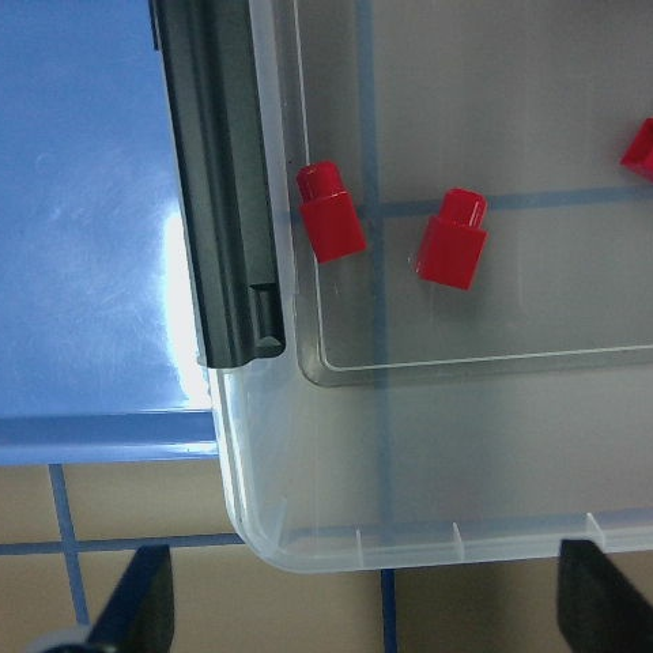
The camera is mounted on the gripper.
> Could you estimate how far the red block at pixel (455, 238) is from the fingertips of the gripper? Answer in mm.
251 millimetres
